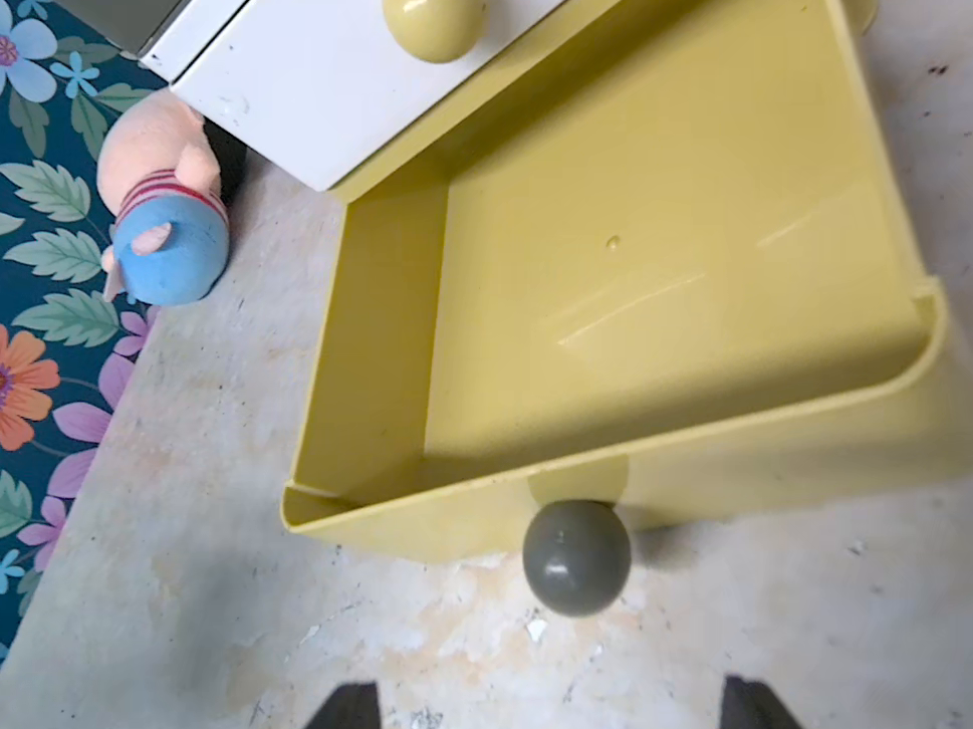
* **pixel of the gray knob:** (574, 560)
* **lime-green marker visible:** no
